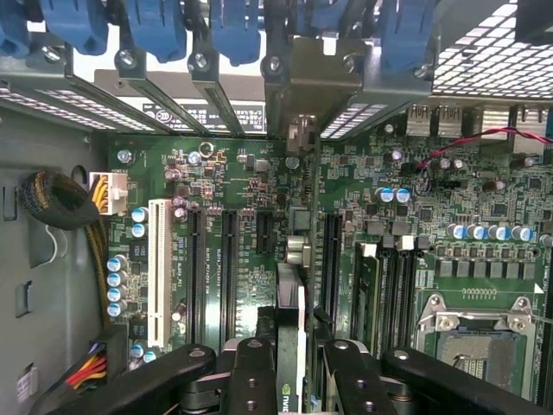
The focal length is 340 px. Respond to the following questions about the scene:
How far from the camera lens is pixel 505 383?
215 mm

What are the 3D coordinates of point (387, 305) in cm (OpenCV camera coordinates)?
(6.9, 5.8, 21.0)

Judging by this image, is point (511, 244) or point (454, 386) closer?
point (454, 386)

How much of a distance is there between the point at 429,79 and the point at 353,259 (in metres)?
0.131

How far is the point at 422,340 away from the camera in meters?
0.212

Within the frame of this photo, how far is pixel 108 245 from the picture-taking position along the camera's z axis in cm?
20.4

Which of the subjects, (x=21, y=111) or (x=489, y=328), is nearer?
(x=21, y=111)

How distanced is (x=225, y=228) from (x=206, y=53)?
126 mm

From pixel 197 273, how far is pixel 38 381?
0.298 ft

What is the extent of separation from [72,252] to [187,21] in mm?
147

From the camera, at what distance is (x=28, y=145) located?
5.72 inches

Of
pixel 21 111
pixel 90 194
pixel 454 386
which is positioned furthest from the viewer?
pixel 90 194

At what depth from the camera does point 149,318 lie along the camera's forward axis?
0.646 feet

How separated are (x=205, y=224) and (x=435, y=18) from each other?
0.155m

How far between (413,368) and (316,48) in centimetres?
9.1

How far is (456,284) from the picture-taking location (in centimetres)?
21.0

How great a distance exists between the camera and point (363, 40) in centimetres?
9.3

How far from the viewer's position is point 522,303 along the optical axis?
8.35 inches

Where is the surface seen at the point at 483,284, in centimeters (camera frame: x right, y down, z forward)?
(13.0, 4.5, 21.1)

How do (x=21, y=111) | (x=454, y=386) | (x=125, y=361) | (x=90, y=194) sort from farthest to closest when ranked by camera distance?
(x=125, y=361) > (x=90, y=194) > (x=21, y=111) > (x=454, y=386)

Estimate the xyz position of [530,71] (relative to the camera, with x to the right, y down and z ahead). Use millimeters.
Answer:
(98, -54, 129)

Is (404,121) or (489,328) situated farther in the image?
(489,328)

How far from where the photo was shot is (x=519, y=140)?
0.175 meters
